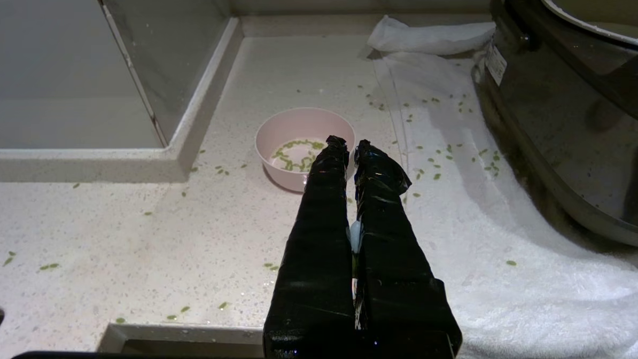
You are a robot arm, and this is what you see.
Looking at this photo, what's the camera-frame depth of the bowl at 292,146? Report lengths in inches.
about 18.2 in

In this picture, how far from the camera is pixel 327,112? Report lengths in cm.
about 45.1 cm

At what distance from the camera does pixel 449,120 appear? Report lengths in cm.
about 49.5 cm

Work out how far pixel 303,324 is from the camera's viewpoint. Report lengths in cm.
about 7.0 cm

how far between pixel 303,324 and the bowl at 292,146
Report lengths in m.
about 0.401 m

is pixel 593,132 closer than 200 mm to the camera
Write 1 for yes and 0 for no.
0

